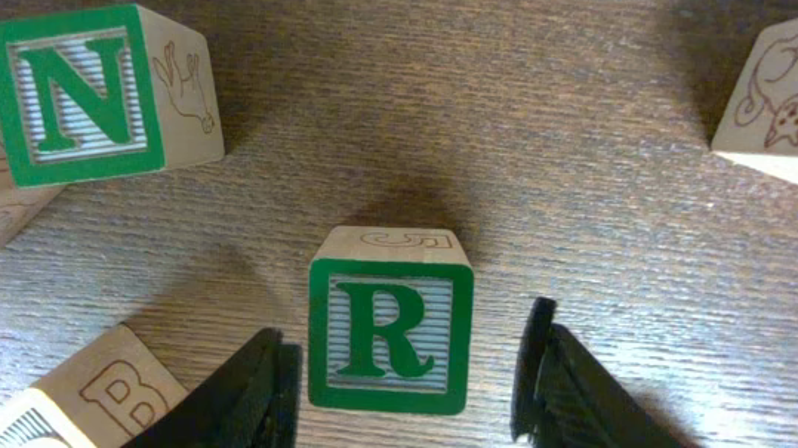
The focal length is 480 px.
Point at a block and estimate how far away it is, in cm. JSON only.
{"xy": [99, 76], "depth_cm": 8.5}
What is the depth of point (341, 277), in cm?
8.7
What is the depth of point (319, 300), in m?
0.088
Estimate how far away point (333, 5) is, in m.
0.112
